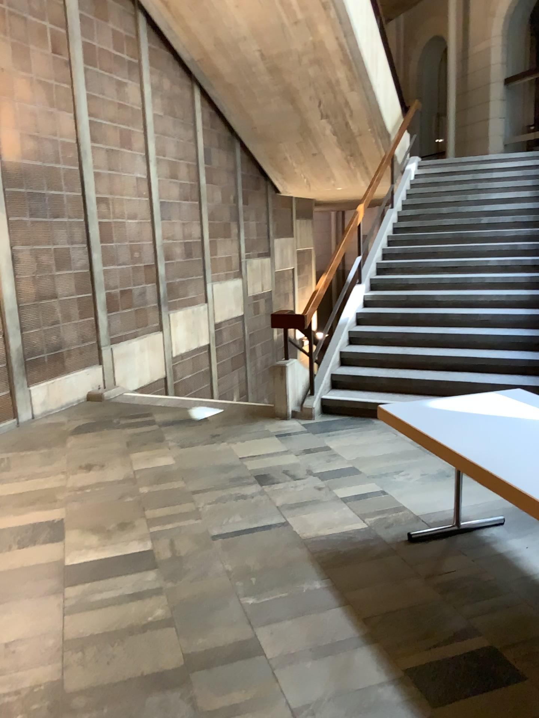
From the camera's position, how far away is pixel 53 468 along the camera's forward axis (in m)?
4.28

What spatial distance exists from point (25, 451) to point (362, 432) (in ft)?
8.75

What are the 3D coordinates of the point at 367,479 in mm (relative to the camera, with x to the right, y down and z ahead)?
(653, 844, 3908)

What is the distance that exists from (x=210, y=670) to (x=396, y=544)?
124 cm

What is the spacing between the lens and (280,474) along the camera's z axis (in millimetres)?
4039

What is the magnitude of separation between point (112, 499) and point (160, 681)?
167cm

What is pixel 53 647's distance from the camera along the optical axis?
2.40 m

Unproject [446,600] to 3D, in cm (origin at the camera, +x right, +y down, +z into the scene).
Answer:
(78, 109, 262)

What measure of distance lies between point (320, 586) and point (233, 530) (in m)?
0.71

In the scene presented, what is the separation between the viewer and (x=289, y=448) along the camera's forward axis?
14.8ft

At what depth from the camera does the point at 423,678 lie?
7.11 ft

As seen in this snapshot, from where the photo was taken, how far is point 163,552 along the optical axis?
3092mm

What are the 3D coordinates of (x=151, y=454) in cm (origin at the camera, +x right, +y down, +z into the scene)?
(-87, 77, 446)

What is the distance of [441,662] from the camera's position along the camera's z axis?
2.25m

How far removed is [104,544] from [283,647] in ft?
4.20

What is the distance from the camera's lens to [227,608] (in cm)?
261

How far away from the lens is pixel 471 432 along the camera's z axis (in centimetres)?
261
